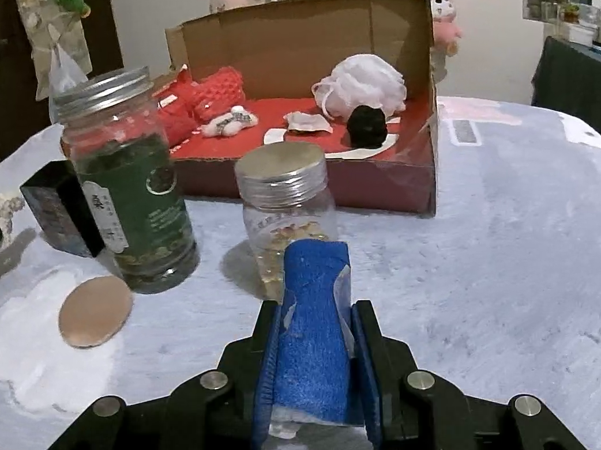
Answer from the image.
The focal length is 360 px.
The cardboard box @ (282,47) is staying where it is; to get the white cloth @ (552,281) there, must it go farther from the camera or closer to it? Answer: Farther.
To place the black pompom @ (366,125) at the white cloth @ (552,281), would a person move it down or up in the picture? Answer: Down.
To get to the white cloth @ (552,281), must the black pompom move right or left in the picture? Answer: Right.
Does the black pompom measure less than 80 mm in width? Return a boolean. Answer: True
